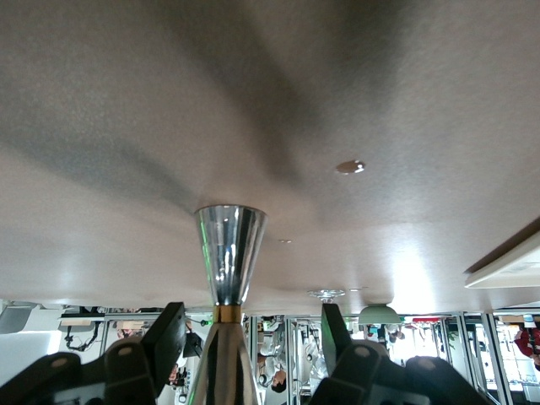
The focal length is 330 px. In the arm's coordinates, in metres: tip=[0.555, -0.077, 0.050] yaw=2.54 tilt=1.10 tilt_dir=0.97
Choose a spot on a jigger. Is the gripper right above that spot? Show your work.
Jigger: at (229, 253)
Where the gripper would land: (252, 329)
Gap right in the picture ~ -0.011 m
Gap up in the picture ~ 0.008 m
Picture right, in the arm's axes = (cos(yaw), sin(yaw)) = (cos(2.54), sin(2.54)) = (-0.824, 0.566)
Picture up, in the arm's axes = (-sin(yaw), cos(yaw)) = (-0.566, -0.824)
Move = gap right * picture right + gap up * picture up = -0.011 * (-0.824, 0.566) + 0.008 * (-0.566, -0.824) = (0.005, -0.013) m
Target = tip + move = (0.555, -0.077) + (0.005, -0.013) = (0.560, -0.090) m
Length of the move = sqrt(0.005**2 + (-0.013)**2) = 0.014 m
Lined up (within 0.02 m)? 0.014 < 0.02, so yes
